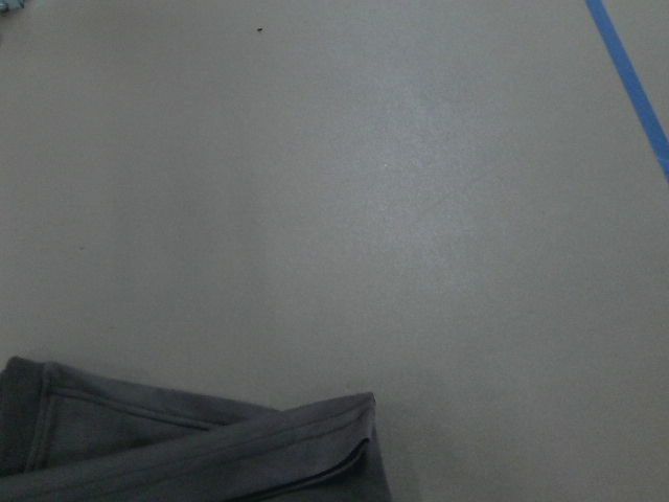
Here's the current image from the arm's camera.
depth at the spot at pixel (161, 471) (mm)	221
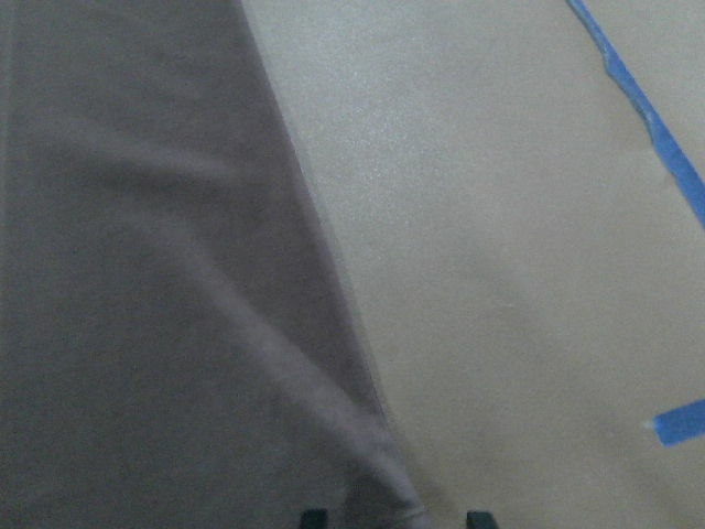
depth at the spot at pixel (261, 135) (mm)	221
